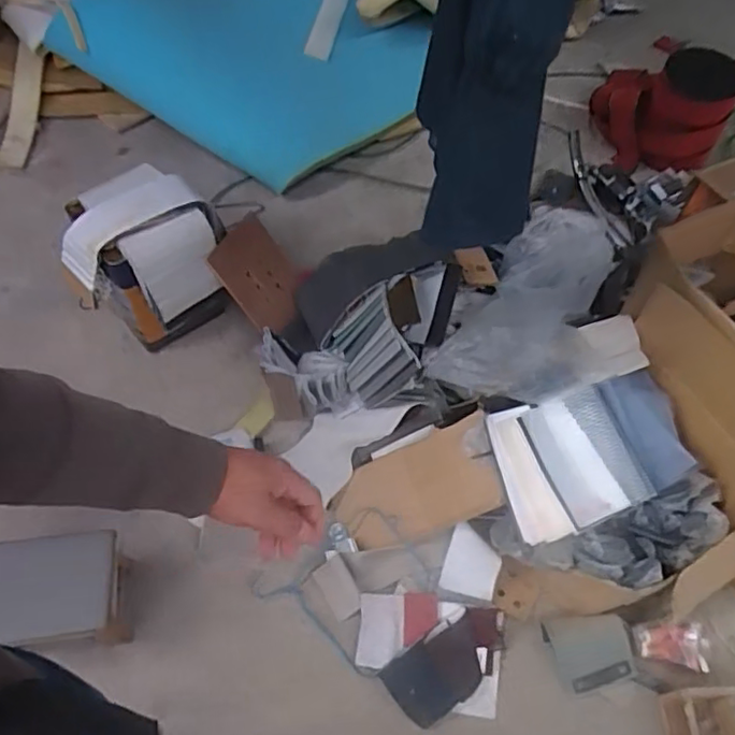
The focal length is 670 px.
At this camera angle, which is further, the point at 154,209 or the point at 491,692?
the point at 154,209

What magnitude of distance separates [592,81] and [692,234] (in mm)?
1123

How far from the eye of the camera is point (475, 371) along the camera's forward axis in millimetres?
1361

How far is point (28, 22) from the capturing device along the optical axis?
6.998ft

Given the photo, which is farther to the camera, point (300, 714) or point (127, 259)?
point (127, 259)

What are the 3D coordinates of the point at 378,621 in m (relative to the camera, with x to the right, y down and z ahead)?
(0.023, 0.521, 1.372)

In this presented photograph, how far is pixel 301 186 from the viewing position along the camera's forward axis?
2.066 meters

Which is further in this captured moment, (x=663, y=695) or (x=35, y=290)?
(x=35, y=290)

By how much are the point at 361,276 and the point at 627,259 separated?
2.458 feet

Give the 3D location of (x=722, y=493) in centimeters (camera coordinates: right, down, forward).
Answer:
(72.9, 25.9, 137.5)

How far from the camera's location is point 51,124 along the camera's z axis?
2216 mm

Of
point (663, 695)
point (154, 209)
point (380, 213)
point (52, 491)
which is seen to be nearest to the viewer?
point (52, 491)

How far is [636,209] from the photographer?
1.812 meters

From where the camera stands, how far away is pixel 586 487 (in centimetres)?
127.8

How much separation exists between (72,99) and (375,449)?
1.618m

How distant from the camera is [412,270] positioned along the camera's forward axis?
1.522 m

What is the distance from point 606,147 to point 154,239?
1.360 meters

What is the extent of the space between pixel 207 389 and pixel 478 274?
760mm

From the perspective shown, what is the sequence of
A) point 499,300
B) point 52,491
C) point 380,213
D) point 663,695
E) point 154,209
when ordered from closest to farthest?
1. point 52,491
2. point 663,695
3. point 154,209
4. point 499,300
5. point 380,213

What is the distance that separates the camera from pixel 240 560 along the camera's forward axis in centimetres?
144.7

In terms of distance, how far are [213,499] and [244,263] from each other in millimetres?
1150

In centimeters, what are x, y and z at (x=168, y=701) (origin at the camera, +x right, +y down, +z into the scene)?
(-37.9, 63.4, 127.3)

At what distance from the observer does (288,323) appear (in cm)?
168.3
